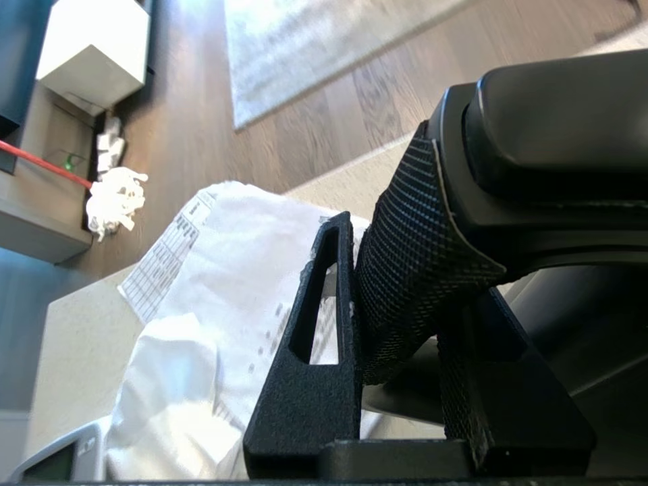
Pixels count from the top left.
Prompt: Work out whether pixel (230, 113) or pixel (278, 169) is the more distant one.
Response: pixel (230, 113)

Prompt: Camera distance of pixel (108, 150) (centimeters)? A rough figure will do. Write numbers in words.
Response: two hundred forty centimetres

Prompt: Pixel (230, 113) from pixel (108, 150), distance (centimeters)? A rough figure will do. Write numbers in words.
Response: seventy-six centimetres

